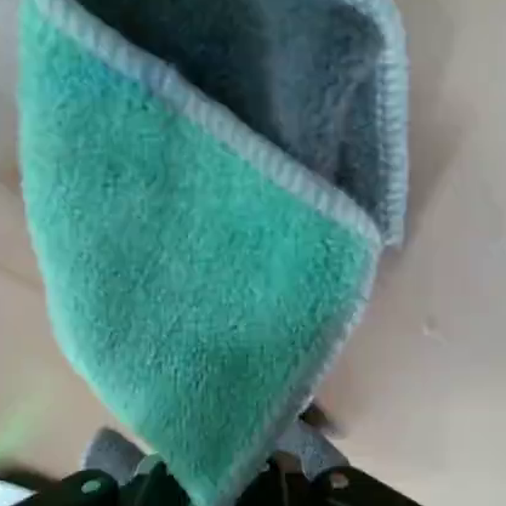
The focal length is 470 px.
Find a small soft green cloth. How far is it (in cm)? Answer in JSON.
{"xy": [214, 112], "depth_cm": 9.8}
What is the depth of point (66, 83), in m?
0.097
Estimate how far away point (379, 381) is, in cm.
17.0
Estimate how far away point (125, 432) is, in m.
0.264
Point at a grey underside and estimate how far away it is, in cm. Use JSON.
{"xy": [286, 57], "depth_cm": 9.7}
